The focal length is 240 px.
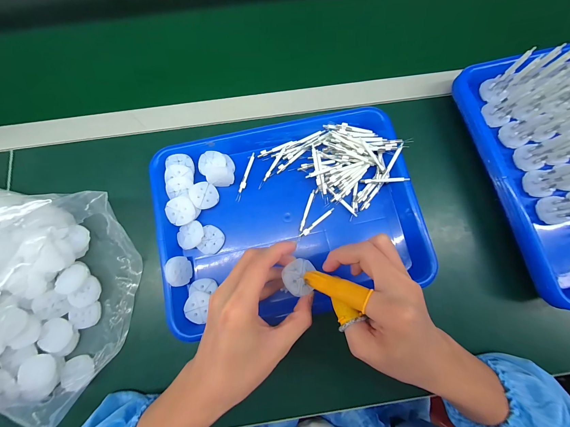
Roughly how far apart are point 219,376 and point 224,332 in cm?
4.1

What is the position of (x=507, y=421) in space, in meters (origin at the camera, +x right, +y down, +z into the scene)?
(0.204, 0.190, 0.222)

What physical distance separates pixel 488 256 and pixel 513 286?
47 millimetres

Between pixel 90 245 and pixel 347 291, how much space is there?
0.336 metres

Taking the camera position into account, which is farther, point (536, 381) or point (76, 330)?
point (76, 330)

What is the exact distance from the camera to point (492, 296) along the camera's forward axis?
1.057 feet

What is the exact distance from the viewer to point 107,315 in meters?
0.308

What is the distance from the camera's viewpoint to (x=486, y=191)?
337mm

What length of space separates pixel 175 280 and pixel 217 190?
12.2 cm

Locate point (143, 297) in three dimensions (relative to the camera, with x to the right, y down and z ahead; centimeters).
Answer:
(-18.5, 11.1, 31.8)

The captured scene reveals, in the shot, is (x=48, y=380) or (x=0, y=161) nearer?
(x=48, y=380)

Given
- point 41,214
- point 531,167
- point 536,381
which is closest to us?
point 536,381

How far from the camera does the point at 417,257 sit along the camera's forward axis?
12.13 inches

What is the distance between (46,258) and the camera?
0.291 metres

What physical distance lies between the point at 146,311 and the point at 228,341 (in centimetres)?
18.5

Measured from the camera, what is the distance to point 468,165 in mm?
351

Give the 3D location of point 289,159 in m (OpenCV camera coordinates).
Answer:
(0.006, -0.076, 0.340)

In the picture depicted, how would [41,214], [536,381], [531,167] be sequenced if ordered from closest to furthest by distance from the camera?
[536,381] < [41,214] < [531,167]

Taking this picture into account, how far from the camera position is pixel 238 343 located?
19.8 cm

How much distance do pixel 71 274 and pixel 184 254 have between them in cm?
13.2

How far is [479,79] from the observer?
1.120 ft

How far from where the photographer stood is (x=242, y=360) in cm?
20.2
